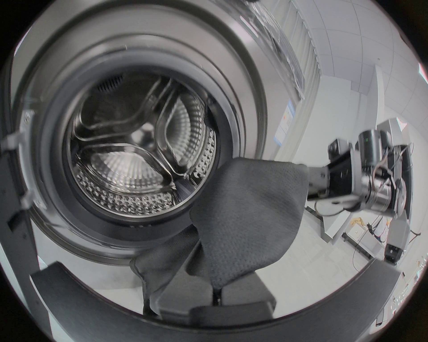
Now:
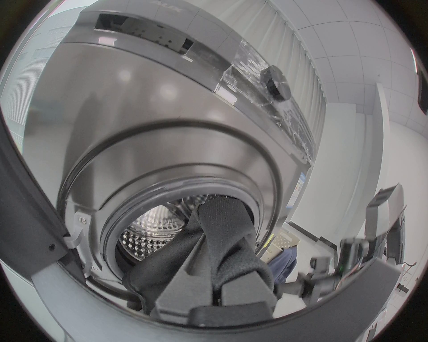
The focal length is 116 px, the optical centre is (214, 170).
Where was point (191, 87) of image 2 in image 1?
out of view
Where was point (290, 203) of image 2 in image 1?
[278, 137]
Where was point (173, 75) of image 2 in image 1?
out of view
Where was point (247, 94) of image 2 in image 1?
out of view
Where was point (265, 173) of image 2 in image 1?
[240, 69]
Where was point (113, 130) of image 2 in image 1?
out of view
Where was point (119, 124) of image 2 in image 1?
out of view
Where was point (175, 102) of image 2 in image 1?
out of view
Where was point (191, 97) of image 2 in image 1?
out of view
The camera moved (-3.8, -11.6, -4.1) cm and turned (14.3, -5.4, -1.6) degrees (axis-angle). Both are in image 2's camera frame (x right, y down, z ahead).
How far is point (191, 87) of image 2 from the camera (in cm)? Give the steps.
Match in image 1: out of view, so can't triangulate
Estimated depth ≈ 9.9 cm
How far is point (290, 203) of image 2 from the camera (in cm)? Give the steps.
Match in image 1: (278, 137)
Lens distortion: too large to triangulate
Estimated depth ≈ 30.1 cm
